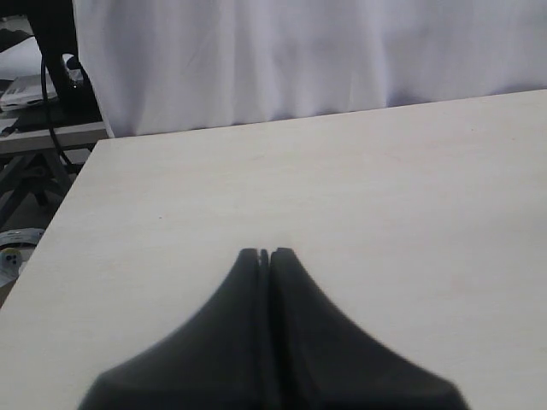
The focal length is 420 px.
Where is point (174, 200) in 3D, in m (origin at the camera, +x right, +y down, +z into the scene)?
(-0.121, 0.018, 0.525)

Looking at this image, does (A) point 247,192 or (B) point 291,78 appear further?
(B) point 291,78

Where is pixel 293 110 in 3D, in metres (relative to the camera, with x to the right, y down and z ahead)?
(0.036, -0.124, 0.688)

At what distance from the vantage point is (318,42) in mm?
628

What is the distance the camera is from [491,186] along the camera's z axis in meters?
0.483

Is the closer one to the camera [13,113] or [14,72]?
[13,113]

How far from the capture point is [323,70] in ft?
2.136

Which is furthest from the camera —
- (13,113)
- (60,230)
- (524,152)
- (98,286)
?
(13,113)

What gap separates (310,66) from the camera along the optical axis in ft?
2.120

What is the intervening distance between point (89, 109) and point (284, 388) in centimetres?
100.6

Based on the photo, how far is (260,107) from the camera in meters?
0.673

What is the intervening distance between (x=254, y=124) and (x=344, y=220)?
295mm

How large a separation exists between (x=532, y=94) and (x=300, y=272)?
0.734 m

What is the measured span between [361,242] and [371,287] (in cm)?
6.2

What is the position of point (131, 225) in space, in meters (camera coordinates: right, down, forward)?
(-0.163, 0.046, 0.489)

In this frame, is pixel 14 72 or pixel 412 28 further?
pixel 14 72

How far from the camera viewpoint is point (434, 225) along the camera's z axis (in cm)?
43.7

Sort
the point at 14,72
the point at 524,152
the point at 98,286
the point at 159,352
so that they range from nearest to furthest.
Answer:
the point at 159,352, the point at 98,286, the point at 524,152, the point at 14,72

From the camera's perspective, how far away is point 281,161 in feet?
1.902

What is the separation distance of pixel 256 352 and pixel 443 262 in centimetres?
36.4

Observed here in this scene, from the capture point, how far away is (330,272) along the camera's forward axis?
394 mm

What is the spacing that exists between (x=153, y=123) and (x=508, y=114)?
0.549 m

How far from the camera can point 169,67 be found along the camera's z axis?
640 mm
